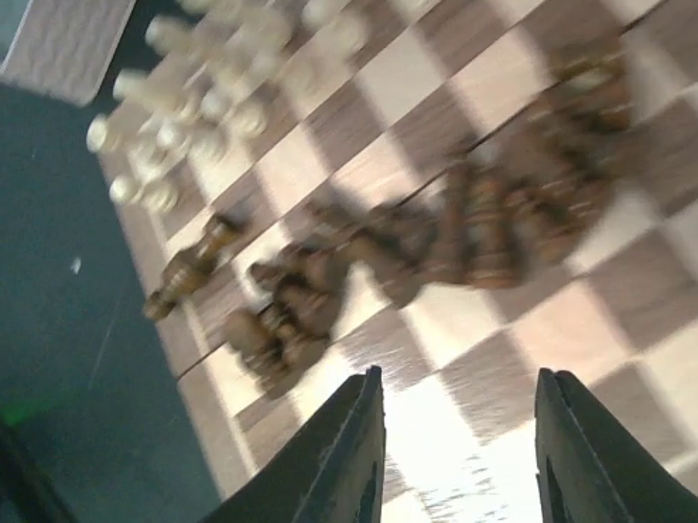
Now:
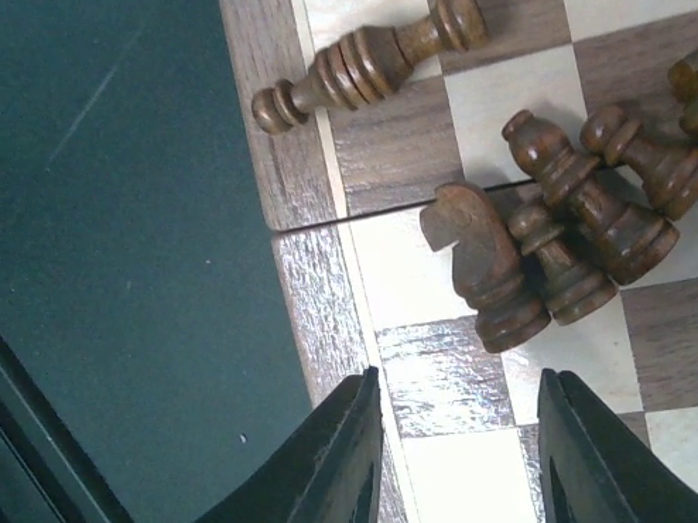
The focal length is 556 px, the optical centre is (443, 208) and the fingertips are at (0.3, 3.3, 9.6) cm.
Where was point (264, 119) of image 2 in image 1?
[148, 313]
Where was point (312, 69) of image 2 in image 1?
[164, 281]
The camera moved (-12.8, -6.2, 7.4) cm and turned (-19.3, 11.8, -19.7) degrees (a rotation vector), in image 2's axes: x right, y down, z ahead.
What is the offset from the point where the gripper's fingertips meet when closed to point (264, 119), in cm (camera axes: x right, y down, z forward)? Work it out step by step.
Match in image 1: (148, 313)
Lens distortion: small
Without the rotation = (148, 313) rotated by (19.3, -11.8, 19.7) degrees = (-17, -19)
Parallax in x = -17 − 264 = -281 px
Pixels from centre = -17 − 443 = -460 px
Depth = (focal length × move right − pixels from centre × move ahead) / parallax = (556 × (-12.8) − (-460) × 7.4) / (-281) = (-7116.8 − (-3404)) / (-281) = -3712.8 / (-281) = 13.2 cm
Right of the camera = (x − centre x) × depth / focal length = (264 − 443) × 13.2 / 556 = -4.2 cm
Down from the camera = (y − centre y) × depth / focal length = (119 − 208) × 13.2 / 556 = -2.1 cm
Offset = (right, down, depth) − fingertips = (-4.2, -2.1, 13.2) − (0.3, 3.3, 9.6) = (-4.5, -5.4, 3.6) cm
Would closing now pinch that exact spot? no
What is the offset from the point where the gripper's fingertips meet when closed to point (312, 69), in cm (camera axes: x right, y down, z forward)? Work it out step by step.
Match in image 1: (164, 281)
Lens distortion: small
Without the rotation = (164, 281) rotated by (19.3, -11.8, 19.7) degrees = (10, -50)
Parallax in x = 10 − 312 = -302 px
Pixels from centre = 10 − 443 = -433 px
Depth = (focal length × move right − pixels from centre × move ahead) / parallax = (556 × (-12.8) − (-433) × 7.4) / (-302) = (-7116.8 − (-3204.2)) / (-302) = -3912.6 / (-302) = 13.0 cm
Right of the camera = (x − centre x) × depth / focal length = (312 − 443) × 13.0 / 556 = -3.1 cm
Down from the camera = (y − centre y) × depth / focal length = (69 − 208) × 13.0 / 556 = -3.2 cm
Offset = (right, down, depth) − fingertips = (-3.1, -3.2, 13.0) − (0.3, 3.3, 9.6) = (-3.4, -6.5, 3.4) cm
Would closing now pinch that exact spot? no
